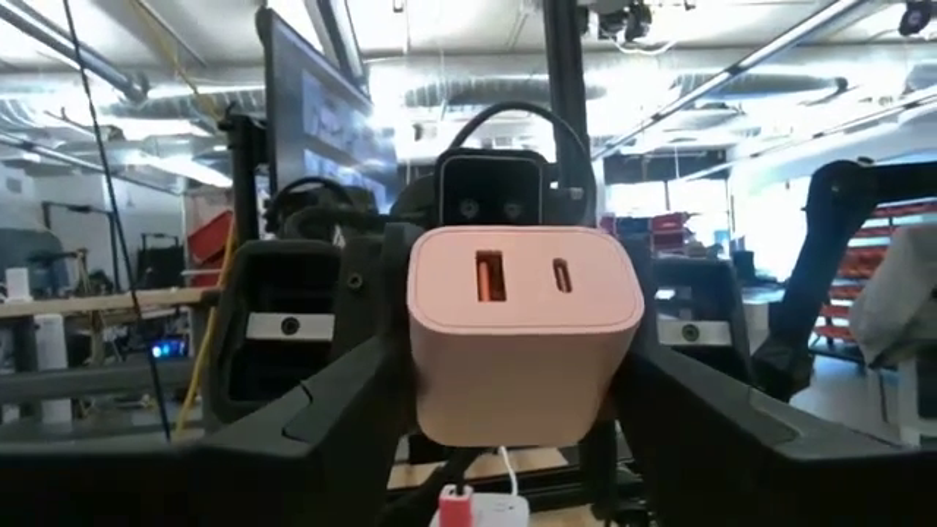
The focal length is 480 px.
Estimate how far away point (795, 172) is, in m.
4.627
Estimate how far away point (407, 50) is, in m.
3.887
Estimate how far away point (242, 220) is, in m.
0.974
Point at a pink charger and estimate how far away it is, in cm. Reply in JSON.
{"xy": [524, 300], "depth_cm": 8.7}
